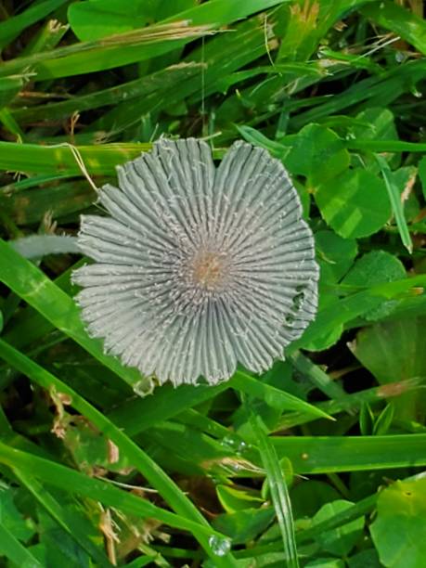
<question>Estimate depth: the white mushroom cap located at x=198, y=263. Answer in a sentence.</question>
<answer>The estimated depth of the white mushroom cap located at x=198, y=263 from the camera is 17.3 centimetres.</answer>
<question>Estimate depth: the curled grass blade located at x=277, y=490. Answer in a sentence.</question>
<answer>The estimated depth of the curled grass blade located at x=277, y=490 from the camera is 19.2 centimetres.</answer>
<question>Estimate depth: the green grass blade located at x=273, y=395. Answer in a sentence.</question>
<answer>The estimated depth of the green grass blade located at x=273, y=395 from the camera is 19.4 centimetres.</answer>
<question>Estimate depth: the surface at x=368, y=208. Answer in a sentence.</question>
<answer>The estimated depth of the surface at x=368, y=208 from the camera is 20.7 centimetres.</answer>
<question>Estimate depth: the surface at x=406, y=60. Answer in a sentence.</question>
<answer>The estimated depth of the surface at x=406, y=60 from the camera is 21.6 centimetres.</answer>
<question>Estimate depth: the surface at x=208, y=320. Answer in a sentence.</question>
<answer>The estimated depth of the surface at x=208, y=320 from the camera is 17.7 centimetres.</answer>
